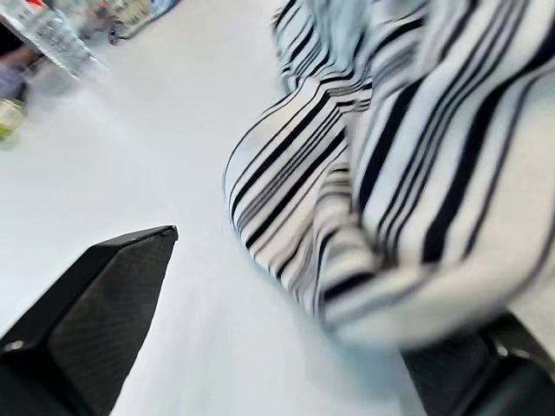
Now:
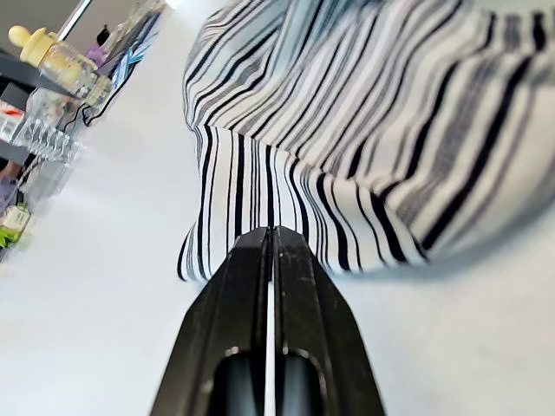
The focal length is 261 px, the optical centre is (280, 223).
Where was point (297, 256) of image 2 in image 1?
on the gripper
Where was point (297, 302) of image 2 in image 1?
on the gripper
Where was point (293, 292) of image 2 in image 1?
on the gripper
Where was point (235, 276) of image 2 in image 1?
on the gripper
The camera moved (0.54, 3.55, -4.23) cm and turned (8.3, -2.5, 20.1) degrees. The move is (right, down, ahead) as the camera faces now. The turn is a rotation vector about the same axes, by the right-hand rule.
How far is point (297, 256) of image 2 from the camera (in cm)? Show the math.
Same point in image 1: it moves with the camera, so can't triangulate
Depth by eye ~ 7.4 cm
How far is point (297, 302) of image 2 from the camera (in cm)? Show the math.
Same point in image 1: it moves with the camera, so can't triangulate
Depth by eye ~ 6.0 cm
